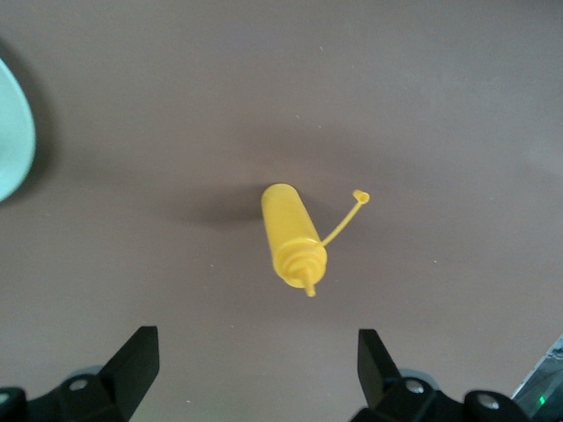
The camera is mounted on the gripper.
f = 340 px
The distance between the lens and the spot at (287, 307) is 496 millimetres.
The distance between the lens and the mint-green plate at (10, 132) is 336 millimetres.
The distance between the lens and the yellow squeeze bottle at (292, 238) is 300 millimetres.
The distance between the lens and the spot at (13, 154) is 342 millimetres.
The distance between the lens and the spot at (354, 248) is 471 millimetres.
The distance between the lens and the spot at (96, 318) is 454 millimetres.
